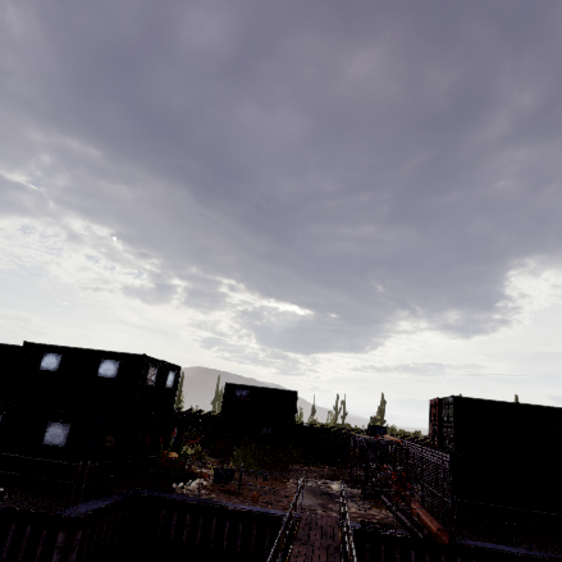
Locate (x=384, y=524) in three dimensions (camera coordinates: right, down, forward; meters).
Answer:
(3.87, 8.98, 15.87)

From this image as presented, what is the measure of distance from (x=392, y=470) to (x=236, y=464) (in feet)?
34.3

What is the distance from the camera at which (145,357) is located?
1872cm

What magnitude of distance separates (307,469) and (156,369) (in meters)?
14.8

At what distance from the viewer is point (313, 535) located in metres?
13.4

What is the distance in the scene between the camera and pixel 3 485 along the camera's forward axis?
15018mm

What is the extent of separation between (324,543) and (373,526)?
343cm

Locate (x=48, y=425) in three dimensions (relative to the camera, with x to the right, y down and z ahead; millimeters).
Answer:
(-8722, 5351, 15784)

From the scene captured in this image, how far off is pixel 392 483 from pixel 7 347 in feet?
69.9

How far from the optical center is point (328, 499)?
19.3 m

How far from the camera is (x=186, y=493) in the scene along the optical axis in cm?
1723

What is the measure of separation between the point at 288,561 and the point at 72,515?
6.56 meters

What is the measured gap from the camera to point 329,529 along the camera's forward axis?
1450 centimetres

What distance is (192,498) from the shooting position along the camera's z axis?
1650 cm

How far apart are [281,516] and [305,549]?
3.71 m

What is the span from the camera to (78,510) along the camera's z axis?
43.5 ft

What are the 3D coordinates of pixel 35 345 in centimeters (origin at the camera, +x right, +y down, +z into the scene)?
(-1150, 292, 1947)

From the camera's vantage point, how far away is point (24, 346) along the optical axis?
19508 millimetres
